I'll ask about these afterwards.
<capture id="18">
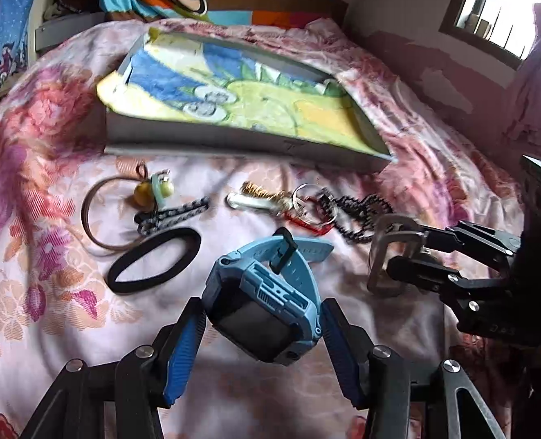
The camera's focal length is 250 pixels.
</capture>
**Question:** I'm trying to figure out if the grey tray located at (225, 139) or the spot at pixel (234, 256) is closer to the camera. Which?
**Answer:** the spot at pixel (234, 256)

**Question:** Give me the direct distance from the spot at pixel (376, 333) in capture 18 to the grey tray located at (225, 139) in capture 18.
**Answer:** 20.1 cm

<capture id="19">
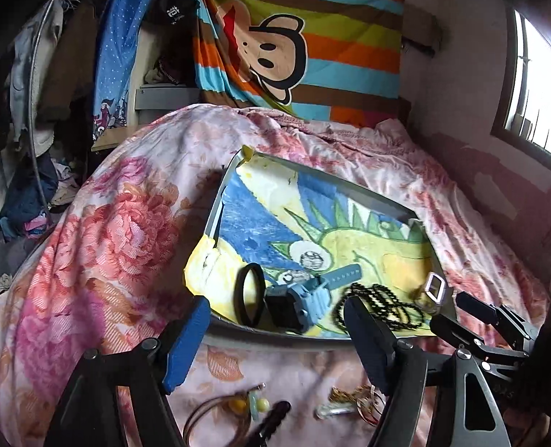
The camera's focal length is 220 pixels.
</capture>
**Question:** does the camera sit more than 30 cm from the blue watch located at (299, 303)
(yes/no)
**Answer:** no

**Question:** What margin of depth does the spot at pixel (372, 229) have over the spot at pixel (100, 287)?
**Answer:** 19.0 cm

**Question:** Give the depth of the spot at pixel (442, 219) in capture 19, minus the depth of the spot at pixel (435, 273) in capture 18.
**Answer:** 41.7 cm

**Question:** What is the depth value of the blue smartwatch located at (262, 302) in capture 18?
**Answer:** 9.0 cm

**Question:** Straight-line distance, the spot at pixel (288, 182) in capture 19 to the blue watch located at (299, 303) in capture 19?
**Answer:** 22.4 cm

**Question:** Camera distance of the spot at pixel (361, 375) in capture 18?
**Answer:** 6.3 cm

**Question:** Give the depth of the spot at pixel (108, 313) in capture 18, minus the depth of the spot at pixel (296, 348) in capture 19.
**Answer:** -7.9 cm

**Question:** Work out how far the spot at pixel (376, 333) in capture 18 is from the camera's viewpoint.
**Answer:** 14.4 cm

